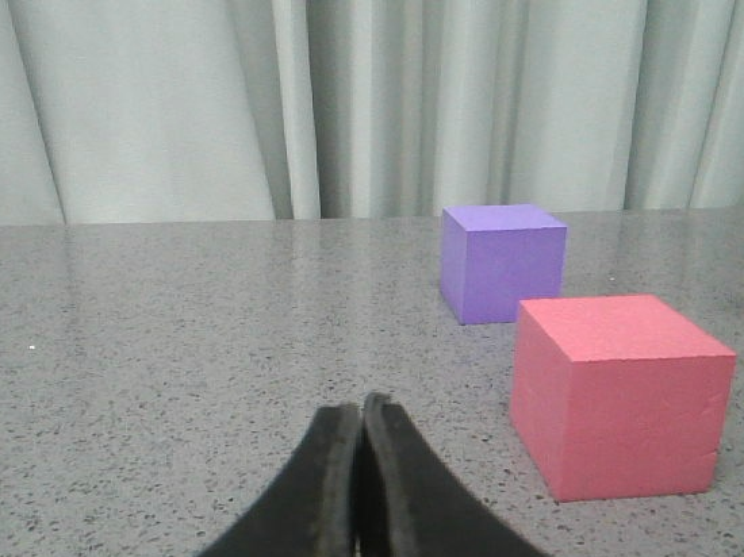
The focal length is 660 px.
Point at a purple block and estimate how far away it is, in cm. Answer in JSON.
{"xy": [502, 250], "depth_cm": 39.0}
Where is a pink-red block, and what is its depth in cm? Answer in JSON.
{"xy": [620, 398], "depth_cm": 23.7}
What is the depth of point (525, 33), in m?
0.645
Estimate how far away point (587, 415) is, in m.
0.238
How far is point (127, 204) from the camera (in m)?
0.638
